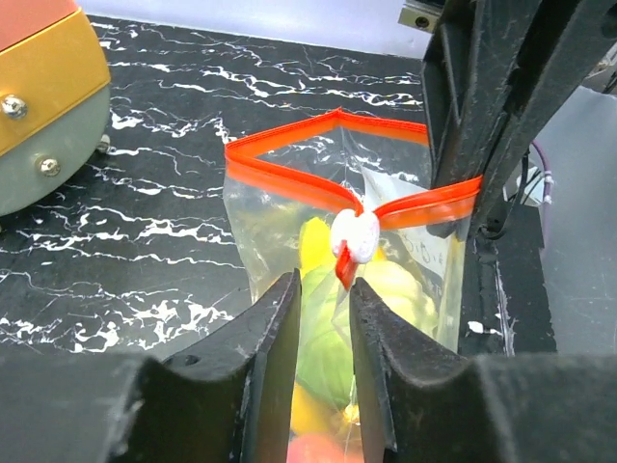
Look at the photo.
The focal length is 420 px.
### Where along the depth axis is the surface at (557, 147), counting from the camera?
591mm

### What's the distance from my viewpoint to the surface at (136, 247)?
466mm

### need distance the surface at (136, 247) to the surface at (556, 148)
582mm

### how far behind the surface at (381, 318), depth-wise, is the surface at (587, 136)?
504mm

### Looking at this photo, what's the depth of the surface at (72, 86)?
432mm

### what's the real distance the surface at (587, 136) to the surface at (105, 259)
681mm

